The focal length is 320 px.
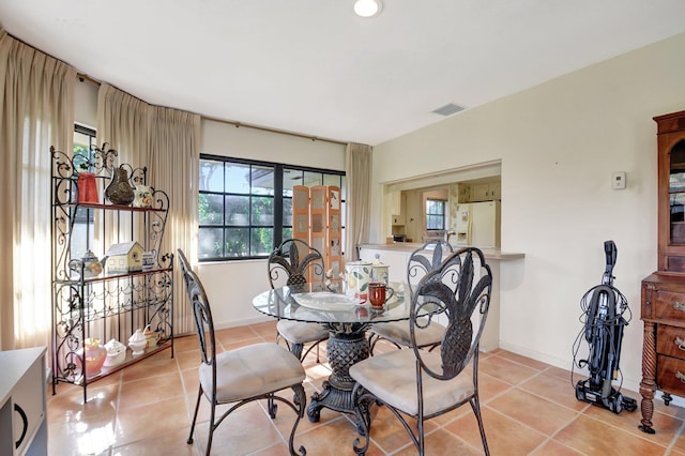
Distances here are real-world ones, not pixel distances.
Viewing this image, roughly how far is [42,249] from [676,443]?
4.18 metres

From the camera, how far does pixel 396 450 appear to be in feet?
5.56

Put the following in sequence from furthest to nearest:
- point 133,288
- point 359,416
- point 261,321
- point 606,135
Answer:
point 261,321
point 133,288
point 606,135
point 359,416

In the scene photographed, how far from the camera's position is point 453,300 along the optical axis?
1364 millimetres

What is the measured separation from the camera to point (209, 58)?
2398 mm

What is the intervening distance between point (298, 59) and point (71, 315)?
2.56 m

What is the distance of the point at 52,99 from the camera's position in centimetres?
239

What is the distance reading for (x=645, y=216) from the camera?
2264 mm

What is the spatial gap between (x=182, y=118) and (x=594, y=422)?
4.37m

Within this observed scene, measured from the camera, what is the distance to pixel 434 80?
2756mm

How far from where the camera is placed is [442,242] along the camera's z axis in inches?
112

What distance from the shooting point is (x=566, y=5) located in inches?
71.9

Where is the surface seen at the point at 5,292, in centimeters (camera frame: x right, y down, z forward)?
(-221, 43, 208)

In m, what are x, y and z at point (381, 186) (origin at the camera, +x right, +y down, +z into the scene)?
(0.60, -0.64, 4.89)

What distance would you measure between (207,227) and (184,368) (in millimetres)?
1670

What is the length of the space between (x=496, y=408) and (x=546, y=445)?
0.38 m

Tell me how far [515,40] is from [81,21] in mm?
2812

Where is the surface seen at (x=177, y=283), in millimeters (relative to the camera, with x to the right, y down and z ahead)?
(-1815, 605, 3477)

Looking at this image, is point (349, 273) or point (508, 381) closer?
point (349, 273)

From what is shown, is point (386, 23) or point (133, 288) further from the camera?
point (133, 288)

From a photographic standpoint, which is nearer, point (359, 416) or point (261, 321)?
point (359, 416)

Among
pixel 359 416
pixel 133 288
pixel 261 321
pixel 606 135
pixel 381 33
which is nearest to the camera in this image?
pixel 359 416

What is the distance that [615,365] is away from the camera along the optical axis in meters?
2.11
